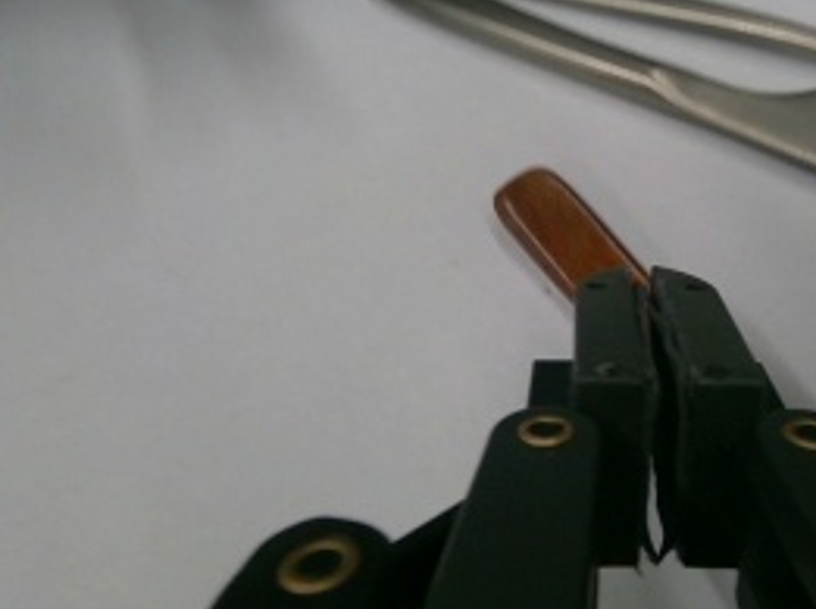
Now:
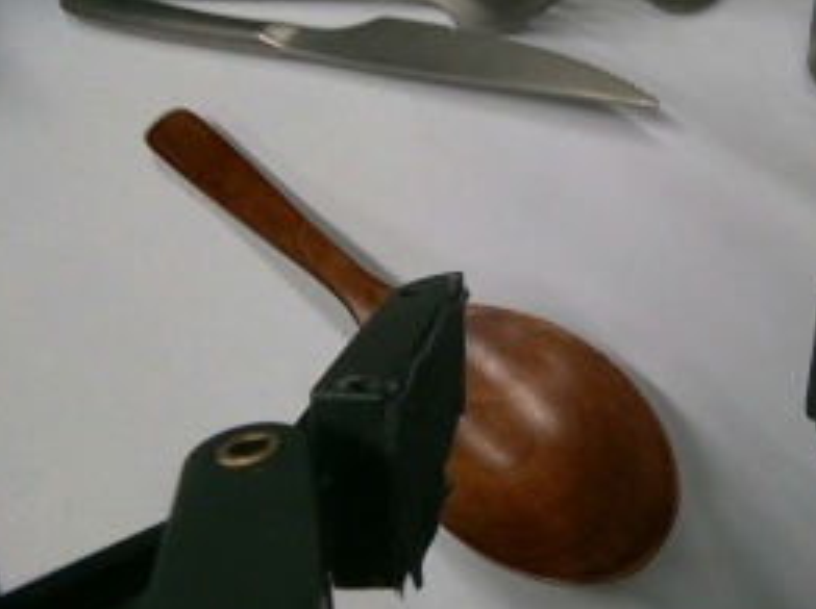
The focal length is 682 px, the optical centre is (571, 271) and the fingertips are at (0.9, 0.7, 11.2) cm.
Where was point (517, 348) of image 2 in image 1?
out of view
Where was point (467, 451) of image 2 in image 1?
out of view
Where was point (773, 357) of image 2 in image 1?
out of view
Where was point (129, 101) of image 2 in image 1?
[453, 127]
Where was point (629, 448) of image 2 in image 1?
out of view
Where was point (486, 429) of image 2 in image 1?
out of view
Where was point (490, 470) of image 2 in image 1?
out of view
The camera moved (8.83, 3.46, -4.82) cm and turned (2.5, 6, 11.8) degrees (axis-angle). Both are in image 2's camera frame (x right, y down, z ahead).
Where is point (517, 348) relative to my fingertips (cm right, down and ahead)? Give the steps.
Same point in image 1: out of view, so can't triangulate
Depth ≈ 11.2 cm
Right of the camera = (x − centre x) × depth ÷ focal length = (517 − 571) × 11.2 ÷ 682 = -0.9 cm
Down from the camera = (y − centre y) × depth ÷ focal length = (348 − 271) × 11.2 ÷ 682 = 1.3 cm
Offset = (right, down, depth) − fingertips = (-0.9, 1.3, 11.2) − (0.9, 0.7, 11.2) = (-1.8, 0.6, 0.0) cm
If I closed now, would that point be between the fingertips? yes
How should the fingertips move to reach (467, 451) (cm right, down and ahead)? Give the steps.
Same point in image 1: out of view, so can't triangulate
Depth ≈ 10.0 cm
Right of the camera = (x − centre x) × depth ÷ focal length = (467 − 571) × 10.0 ÷ 682 = -1.5 cm
Down from the camera = (y − centre y) × depth ÷ focal length = (451 − 271) × 10.0 ÷ 682 = 2.6 cm
Offset = (right, down, depth) − fingertips = (-1.5, 2.6, 10.0) − (0.9, 0.7, 11.2) = (-2.4, 1.9, -1.2) cm
If I closed now, would that point be between the fingertips? maybe
